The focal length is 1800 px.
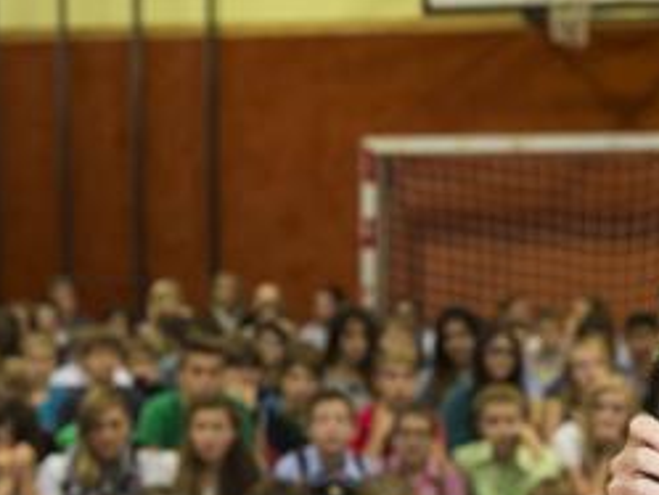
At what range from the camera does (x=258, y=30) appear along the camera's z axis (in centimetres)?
1244

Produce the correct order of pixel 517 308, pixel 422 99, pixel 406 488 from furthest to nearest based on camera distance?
pixel 422 99 → pixel 517 308 → pixel 406 488

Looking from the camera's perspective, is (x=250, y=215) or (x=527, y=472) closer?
(x=527, y=472)

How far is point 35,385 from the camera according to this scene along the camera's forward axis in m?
8.47

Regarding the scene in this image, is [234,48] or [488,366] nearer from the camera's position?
[488,366]

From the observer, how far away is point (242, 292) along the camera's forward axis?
40.9 ft

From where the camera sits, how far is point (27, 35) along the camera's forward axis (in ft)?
42.2

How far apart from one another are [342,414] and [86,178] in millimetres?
6201

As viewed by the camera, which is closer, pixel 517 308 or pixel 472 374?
pixel 472 374

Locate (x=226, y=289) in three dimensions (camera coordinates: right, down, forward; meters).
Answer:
(-0.67, 0.27, 11.67)

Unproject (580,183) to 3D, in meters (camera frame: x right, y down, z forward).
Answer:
(1.66, -0.42, 11.90)

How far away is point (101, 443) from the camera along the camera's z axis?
6863mm

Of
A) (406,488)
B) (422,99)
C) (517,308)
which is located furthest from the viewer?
(422,99)

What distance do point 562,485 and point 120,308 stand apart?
630cm

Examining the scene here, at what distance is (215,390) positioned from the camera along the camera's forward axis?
24.6 feet

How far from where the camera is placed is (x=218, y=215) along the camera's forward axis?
12.6 meters

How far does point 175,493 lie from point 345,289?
6.46 metres

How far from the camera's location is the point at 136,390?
8.15 metres

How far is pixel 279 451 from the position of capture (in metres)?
7.68

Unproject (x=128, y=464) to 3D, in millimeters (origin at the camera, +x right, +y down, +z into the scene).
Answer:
(-783, 845, 7018)

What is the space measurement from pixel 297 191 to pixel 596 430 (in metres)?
5.39

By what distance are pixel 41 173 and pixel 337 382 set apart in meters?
4.83

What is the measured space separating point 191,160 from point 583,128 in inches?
108
